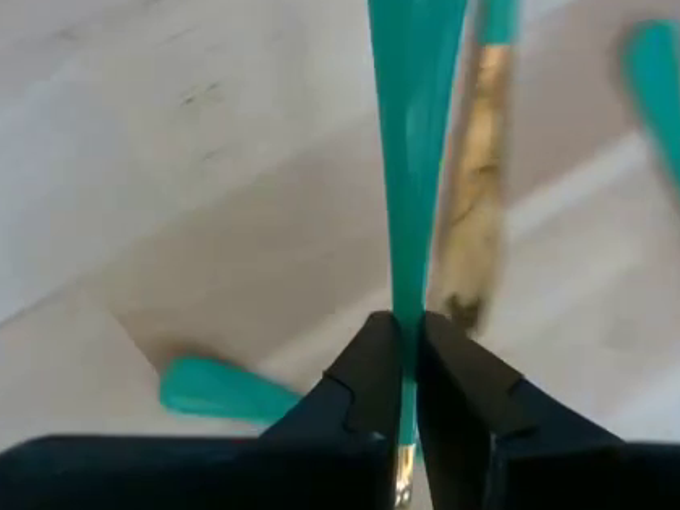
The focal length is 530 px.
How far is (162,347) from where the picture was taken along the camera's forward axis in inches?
5.69

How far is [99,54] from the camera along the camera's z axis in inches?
4.89

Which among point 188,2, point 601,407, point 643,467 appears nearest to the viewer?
point 643,467

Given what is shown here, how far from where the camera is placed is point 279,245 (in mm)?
147

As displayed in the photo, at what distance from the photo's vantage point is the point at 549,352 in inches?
7.19

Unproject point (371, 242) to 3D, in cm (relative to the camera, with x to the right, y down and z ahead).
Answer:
(0.9, -0.4, 15.5)

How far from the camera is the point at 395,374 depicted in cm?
7.7

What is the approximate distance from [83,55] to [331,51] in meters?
0.061

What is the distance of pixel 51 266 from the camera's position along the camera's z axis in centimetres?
13.2

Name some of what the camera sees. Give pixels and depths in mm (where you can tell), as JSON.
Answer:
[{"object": "green handle", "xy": [395, 144]}, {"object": "gold knife", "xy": [468, 217], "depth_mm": 161}]

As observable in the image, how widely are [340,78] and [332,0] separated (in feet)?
0.065

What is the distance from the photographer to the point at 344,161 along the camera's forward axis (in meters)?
0.147

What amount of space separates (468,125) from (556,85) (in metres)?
0.032

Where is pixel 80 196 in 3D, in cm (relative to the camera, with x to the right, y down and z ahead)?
(-6.5, -1.5, 13.0)

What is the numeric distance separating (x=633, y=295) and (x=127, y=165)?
173 millimetres

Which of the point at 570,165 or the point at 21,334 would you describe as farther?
the point at 570,165

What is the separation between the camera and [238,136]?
13.8 cm

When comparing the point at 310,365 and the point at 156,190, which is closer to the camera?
the point at 156,190
